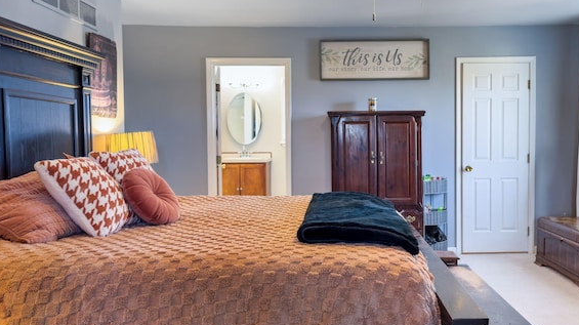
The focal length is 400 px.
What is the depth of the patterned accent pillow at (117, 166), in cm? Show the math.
Opposite edges: (89, 154), (152, 169)
Actual span ≈ 34.8 cm
Apparent span = √((152 − 89)² + (169 − 154)²) = 65 px
Depth = focal length × actual span / apparent span = 400 × 34.8 / 65 = 214.2 cm
